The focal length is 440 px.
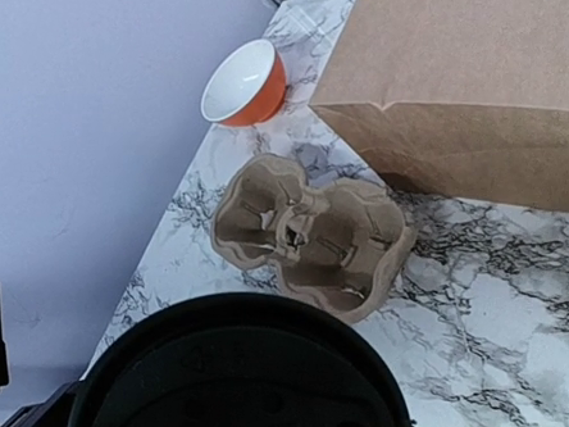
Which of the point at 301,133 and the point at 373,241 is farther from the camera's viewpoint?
the point at 301,133

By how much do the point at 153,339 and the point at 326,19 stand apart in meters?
0.529

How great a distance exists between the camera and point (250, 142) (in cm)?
52.2

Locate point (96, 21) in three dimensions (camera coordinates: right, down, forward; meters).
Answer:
(-0.246, -0.263, 0.521)

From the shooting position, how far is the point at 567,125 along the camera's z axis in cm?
18.0

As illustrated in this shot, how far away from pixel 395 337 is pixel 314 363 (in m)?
0.227

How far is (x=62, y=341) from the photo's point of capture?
57.0 cm

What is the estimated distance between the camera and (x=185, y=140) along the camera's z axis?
25.50 inches

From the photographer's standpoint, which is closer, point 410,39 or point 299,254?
point 410,39

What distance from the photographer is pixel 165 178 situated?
63.9cm

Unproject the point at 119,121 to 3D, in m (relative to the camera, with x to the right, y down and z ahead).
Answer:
(-0.225, -0.130, 0.574)

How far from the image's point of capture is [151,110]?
23.74 inches

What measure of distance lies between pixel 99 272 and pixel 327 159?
0.376 metres

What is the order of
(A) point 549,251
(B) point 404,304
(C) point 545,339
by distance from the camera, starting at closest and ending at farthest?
(C) point 545,339 < (A) point 549,251 < (B) point 404,304

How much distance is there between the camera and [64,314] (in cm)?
56.8

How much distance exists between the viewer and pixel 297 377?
90mm

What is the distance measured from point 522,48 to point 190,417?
0.221 m

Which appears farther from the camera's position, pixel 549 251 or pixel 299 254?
pixel 299 254

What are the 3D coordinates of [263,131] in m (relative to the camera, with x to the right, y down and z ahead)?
(-0.024, -0.096, 0.515)

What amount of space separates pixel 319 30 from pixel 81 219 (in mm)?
408

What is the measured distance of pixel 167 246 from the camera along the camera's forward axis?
546mm

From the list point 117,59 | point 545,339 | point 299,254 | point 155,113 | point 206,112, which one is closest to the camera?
point 545,339

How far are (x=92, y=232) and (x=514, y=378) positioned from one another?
1.772ft
